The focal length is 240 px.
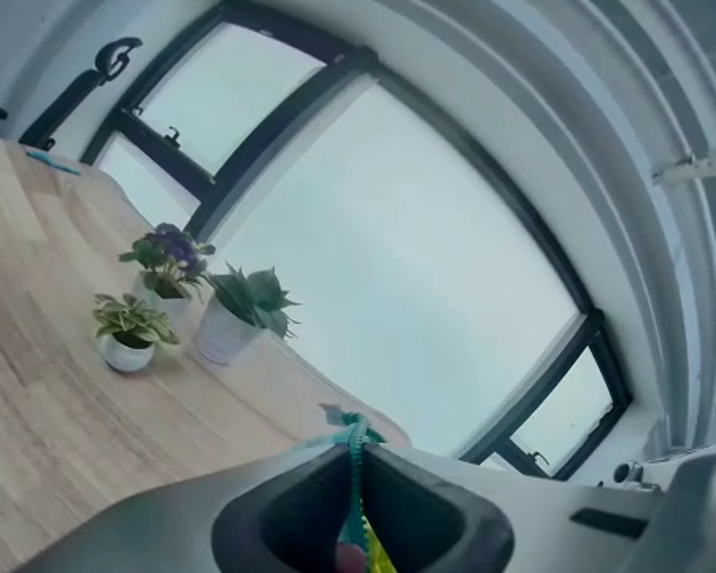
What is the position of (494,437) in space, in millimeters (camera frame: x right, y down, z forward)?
(700, 731, 956)

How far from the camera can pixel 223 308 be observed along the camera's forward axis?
31.0 cm

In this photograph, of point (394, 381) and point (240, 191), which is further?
point (394, 381)

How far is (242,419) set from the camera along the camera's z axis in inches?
10.81

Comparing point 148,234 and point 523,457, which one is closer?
point 148,234

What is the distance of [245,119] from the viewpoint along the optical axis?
2.978 ft

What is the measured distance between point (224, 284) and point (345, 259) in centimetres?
69.3

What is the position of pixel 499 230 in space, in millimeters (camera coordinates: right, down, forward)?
(629, -265, 999)

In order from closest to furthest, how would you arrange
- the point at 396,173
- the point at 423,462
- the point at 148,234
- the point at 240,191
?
the point at 423,462, the point at 148,234, the point at 240,191, the point at 396,173

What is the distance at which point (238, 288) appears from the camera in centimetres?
32.2

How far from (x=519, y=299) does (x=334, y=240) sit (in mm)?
894

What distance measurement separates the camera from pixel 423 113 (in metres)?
0.94

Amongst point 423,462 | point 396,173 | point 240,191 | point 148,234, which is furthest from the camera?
point 396,173

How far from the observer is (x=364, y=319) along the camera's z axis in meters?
0.99

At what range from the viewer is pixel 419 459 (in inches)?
2.98

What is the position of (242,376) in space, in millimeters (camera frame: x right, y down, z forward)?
(-196, 147, 356)

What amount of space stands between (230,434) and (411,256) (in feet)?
2.94

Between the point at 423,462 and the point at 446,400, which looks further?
the point at 446,400

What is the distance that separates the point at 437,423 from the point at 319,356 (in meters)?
0.68

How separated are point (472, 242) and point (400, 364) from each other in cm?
62.2

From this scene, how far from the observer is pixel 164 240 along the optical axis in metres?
0.26

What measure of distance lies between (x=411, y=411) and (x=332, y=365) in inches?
17.66

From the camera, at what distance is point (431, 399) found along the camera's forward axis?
1.02 metres
